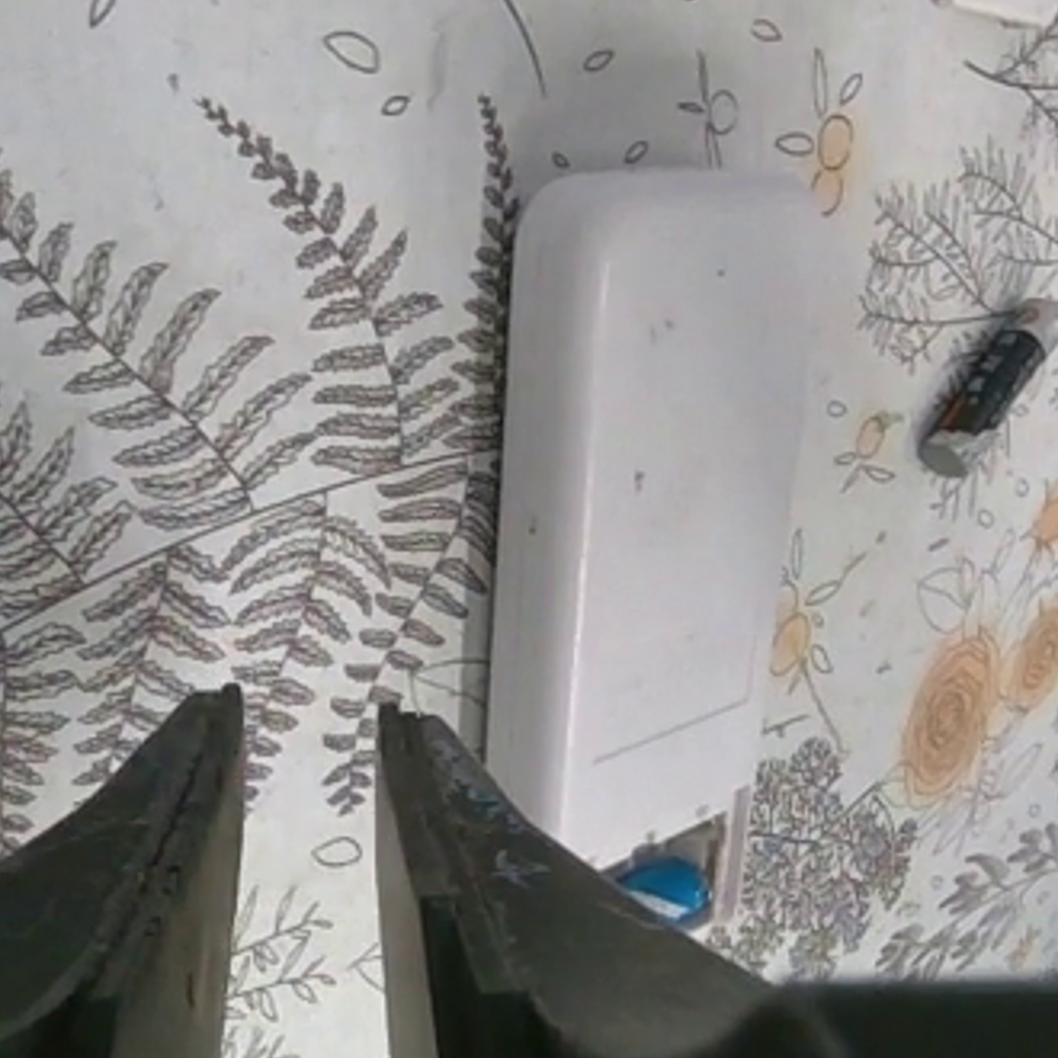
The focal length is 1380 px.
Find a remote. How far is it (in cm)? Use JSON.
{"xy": [649, 495], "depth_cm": 19.4}
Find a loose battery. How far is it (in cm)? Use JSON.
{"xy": [989, 383], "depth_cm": 27.0}
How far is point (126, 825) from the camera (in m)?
0.104
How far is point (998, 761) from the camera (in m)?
0.337
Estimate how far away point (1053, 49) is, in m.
0.266
